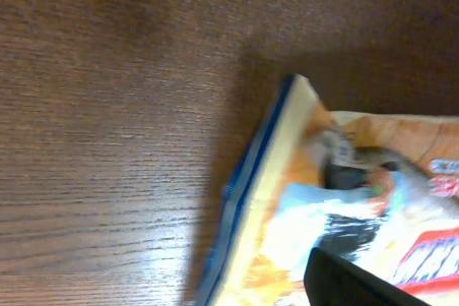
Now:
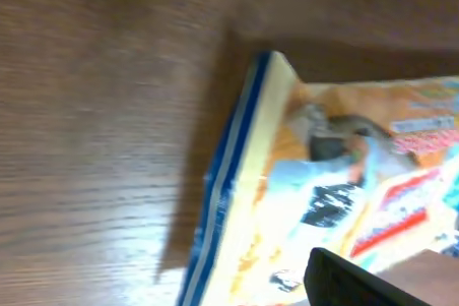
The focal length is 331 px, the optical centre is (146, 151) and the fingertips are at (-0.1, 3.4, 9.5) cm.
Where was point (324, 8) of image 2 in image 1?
[357, 31]
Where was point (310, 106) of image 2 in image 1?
[329, 132]
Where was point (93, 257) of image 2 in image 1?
[133, 277]
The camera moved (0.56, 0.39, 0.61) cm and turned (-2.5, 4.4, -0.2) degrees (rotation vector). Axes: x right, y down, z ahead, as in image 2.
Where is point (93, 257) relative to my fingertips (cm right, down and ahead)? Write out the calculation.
In image 1: (133, 277)
Lens distortion: small
Without the rotation = (133, 277) rotated by (2.5, -4.4, 0.2) degrees = (107, 261)
Disparity in x = 107 - 93 = 14 px
Pixels from centre = 107 - 146 = -39 px
Depth = (focal length × move right - pixels from centre × move ahead) / disparity = (331 × 0.56 - (-39) × 0.61) / 14 = (185.36 - (-23.79)) / 14 = 209.15 / 14 = 14.9 cm
Right of the camera = (x - centre x) × depth / focal length = (93 - 146) × 14.9 / 331 = -2.4 cm
Down from the camera = (y - centre y) × depth / focal length = (257 - 151) × 14.9 / 331 = 4.8 cm
Offset = (right, down, depth) - fingertips = (-2.4, 4.8, 14.9) - (-0.1, 3.4, 9.5) = (-2.3, 1.4, 5.4) cm
Would closing now pinch that exact spot? no
